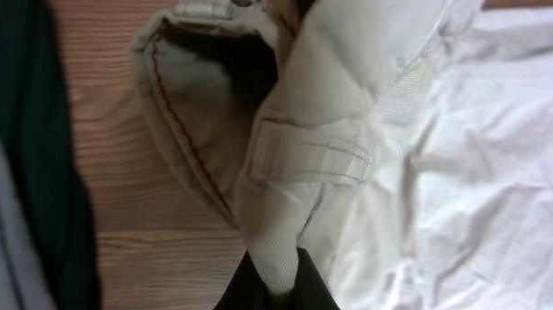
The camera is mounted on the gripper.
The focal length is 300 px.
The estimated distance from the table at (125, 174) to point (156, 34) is 12.8 cm.
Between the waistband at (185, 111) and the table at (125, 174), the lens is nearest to the waistband.
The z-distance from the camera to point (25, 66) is 21.2 cm.
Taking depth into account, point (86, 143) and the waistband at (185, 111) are 10.9 cm apart.
